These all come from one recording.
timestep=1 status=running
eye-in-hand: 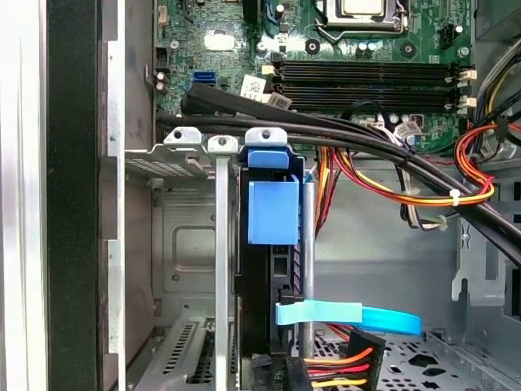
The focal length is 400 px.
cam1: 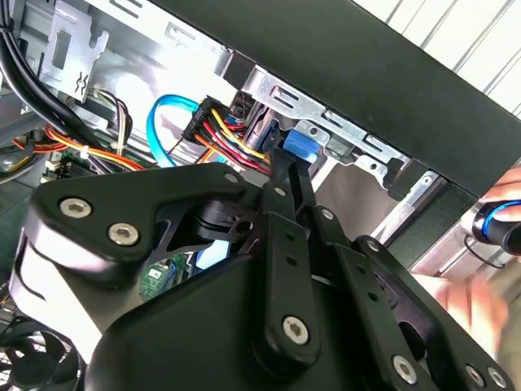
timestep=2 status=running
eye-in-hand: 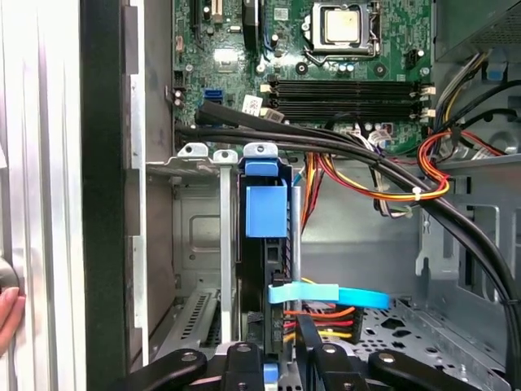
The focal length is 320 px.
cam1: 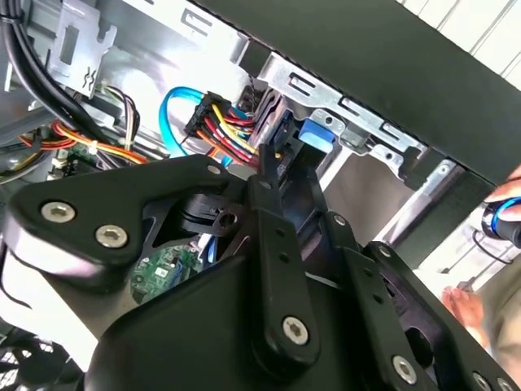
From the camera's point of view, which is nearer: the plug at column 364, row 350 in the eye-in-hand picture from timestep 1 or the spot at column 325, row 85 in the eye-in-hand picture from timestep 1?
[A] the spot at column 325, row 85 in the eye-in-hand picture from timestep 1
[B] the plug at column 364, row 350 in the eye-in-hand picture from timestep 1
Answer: B
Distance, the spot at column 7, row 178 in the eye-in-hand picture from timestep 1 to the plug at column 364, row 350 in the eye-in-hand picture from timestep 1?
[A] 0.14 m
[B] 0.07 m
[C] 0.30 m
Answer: C
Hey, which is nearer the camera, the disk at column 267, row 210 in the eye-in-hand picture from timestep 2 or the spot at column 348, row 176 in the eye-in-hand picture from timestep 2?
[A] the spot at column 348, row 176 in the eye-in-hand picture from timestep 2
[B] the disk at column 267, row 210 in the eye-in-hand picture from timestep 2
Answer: B
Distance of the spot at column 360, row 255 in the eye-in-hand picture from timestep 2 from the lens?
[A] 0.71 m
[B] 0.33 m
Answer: B
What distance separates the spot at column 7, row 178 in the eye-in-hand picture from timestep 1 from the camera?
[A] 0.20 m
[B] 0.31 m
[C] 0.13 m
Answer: B
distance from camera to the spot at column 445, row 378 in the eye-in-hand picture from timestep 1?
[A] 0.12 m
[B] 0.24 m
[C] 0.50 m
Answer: B
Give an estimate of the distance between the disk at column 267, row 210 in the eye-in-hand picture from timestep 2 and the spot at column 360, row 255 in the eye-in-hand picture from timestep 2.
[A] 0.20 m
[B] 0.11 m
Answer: A
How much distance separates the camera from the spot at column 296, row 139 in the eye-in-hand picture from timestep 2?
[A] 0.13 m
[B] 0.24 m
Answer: B
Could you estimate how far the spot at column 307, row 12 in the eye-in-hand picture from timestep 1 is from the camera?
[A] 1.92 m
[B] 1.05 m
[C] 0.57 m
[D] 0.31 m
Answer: D
